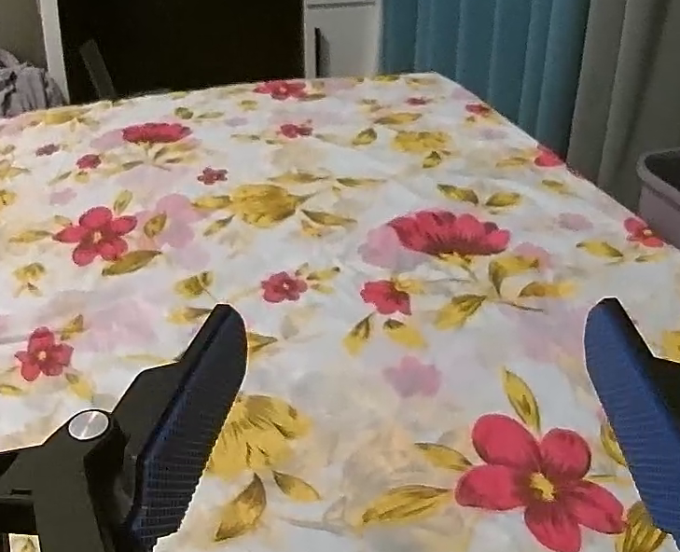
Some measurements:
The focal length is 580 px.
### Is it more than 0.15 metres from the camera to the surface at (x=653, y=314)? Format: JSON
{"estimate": true}

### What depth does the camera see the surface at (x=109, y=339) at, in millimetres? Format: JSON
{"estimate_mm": 325}

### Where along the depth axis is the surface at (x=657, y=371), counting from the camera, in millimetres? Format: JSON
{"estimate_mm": 88}

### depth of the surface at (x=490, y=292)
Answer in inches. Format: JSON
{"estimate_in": 14}

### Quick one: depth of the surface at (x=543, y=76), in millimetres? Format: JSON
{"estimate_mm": 732}

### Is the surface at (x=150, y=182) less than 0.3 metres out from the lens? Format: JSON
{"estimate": false}

